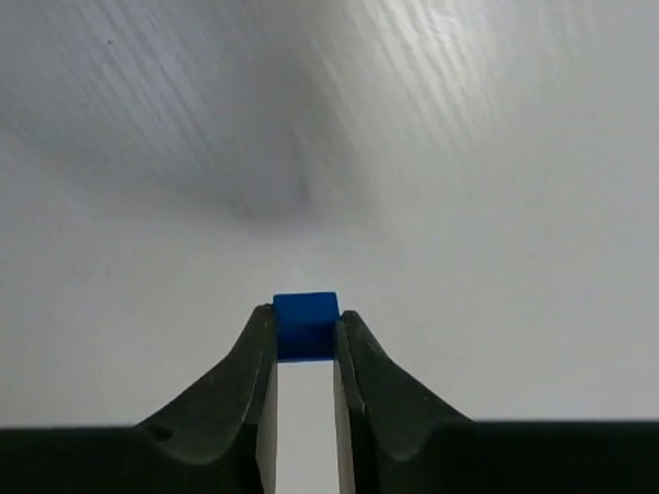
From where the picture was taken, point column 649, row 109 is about 151 mm away.
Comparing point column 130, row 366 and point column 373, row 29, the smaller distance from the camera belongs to point column 373, row 29.
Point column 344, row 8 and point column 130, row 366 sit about 141 mm from each other.
